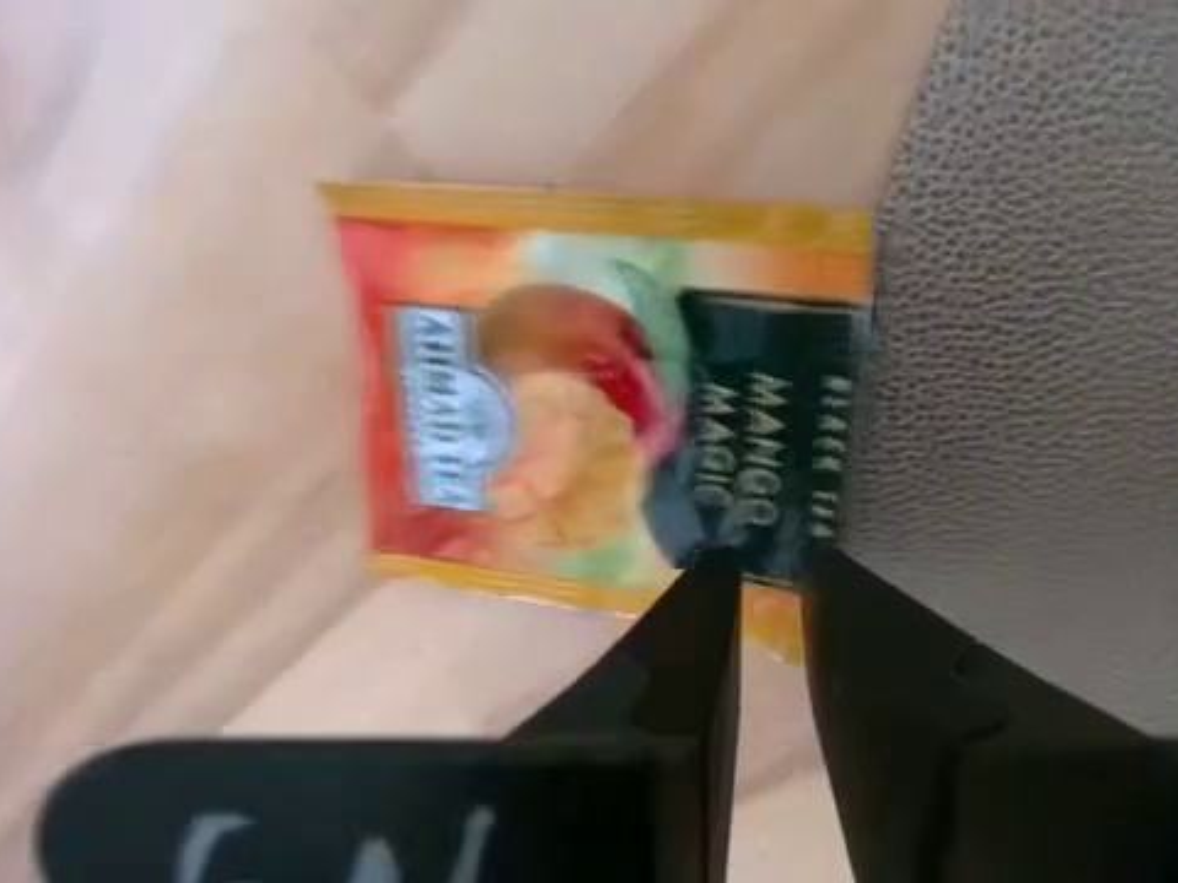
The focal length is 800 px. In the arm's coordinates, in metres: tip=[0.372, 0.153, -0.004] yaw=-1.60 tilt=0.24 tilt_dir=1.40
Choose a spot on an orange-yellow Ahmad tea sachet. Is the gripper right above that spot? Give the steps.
Orange-yellow Ahmad tea sachet: pixel (609, 334)
Spot straight below the gripper: (778, 575)
Error right in the image ≈ -0.023 m
Error up in the image ≈ 0.033 m
Image right, in the arm's axes = (cos(yaw), sin(yaw)) = (cos(-1.60), sin(-1.60)) = (-0.029, -1.000)
Image up, in the arm's axes = (-sin(yaw), cos(yaw)) = (1.000, -0.029)
Move = error right × image right + error up × image up = -0.023 × (-0.029, -1.000) + 0.033 × (1.000, -0.029) = (0.034, 0.022) m
Target = tip + move = (0.372, 0.153) + (0.034, 0.022) = (0.406, 0.175) m
Length of the move = √(0.034² + 0.022²) = 0.040 m
Lined up (within 0.02 m)? 0.040 ≥ 0.02, so no
